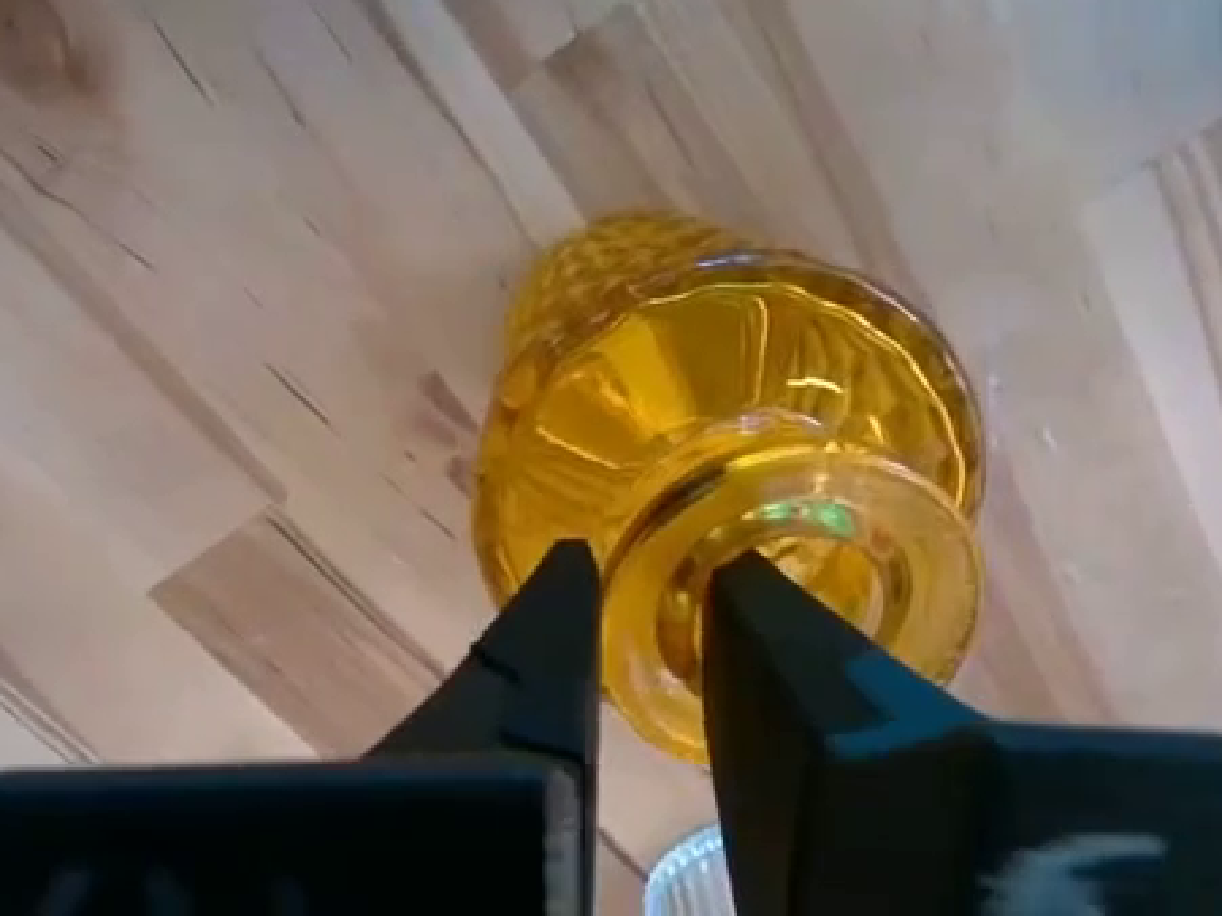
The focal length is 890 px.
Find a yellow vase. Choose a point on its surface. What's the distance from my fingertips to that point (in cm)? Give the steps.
Where the fingertips would meet: pixel (644, 579), depth ≈ 10.9 cm
Yellow vase: pixel (732, 415), depth ≈ 11.5 cm
Ahead = object depth - fingertip depth = 11.5 - 10.9 = 0.6 cm
Right of the fingertips ≈ 1.2 cm
Down from the fingertips ≈ -2.0 cm
Total distance = √(ahead² + right² + down²) = √(0.6² + 1.2² + (-2.0)²) = 2.4 cm
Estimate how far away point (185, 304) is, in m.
0.180
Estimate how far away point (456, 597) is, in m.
0.213
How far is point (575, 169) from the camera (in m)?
0.176
